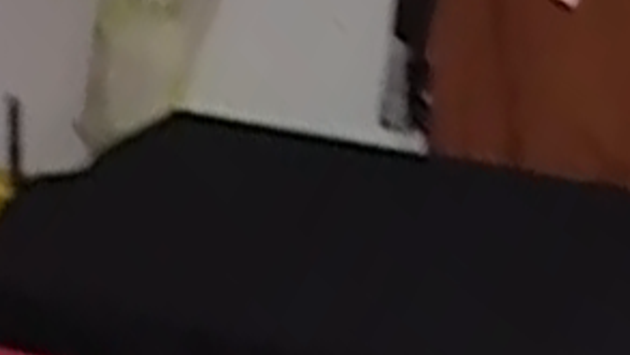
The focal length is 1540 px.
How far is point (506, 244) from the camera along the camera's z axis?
1270mm

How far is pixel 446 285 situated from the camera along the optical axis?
51.30 inches

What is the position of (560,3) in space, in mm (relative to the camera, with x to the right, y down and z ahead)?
(233, -165, 1452)

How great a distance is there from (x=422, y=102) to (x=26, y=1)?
1.396 ft

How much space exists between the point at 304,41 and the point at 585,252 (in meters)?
0.493

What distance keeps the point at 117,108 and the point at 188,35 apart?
0.353 ft

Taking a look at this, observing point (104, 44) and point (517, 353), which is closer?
point (517, 353)

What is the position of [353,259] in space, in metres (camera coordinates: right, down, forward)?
(0.033, 0.070, 1.323)

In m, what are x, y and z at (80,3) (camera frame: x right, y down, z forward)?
(-0.245, -0.182, 1.608)

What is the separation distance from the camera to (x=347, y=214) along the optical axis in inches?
51.43

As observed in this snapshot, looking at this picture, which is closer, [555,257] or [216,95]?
[555,257]

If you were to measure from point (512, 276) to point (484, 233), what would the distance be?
0.043 meters

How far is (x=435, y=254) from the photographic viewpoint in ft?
4.250

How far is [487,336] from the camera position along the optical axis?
130.3 centimetres

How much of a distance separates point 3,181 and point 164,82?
393 mm

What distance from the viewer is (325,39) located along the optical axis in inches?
63.97

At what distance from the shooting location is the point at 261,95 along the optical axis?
164.0 cm

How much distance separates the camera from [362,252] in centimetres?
131.8

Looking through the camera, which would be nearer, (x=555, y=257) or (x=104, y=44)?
(x=555, y=257)

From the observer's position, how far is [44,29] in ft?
5.207

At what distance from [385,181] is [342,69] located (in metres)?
0.366
